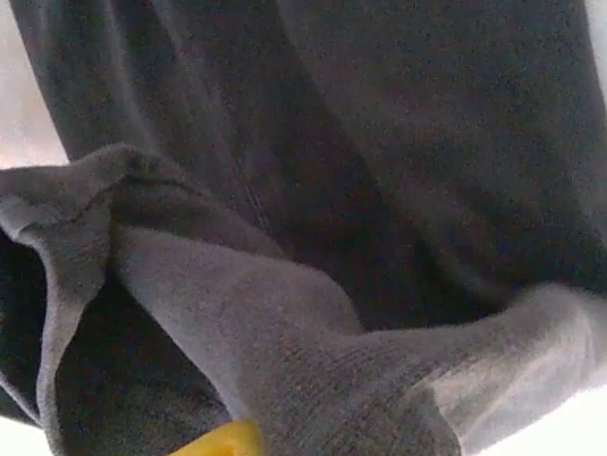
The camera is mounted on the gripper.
(1) i need the depth for the spot at pixel 29,60
Round it.
Solution: 29 centimetres
(2) i need the depth for the spot at pixel 241,301
Round it.
Solution: 10 centimetres
(3) i need the depth for the spot at pixel 305,43
Round it.
Solution: 22 centimetres
(4) i need the depth for the spot at pixel 488,108
Round it.
Solution: 20 centimetres
(5) i need the depth for the spot at pixel 593,49
Round it.
Solution: 18 centimetres
(6) i need the depth for the spot at pixel 171,73
Round it.
Solution: 25 centimetres
(7) i need the depth for the spot at pixel 420,325
Round it.
Solution: 23 centimetres
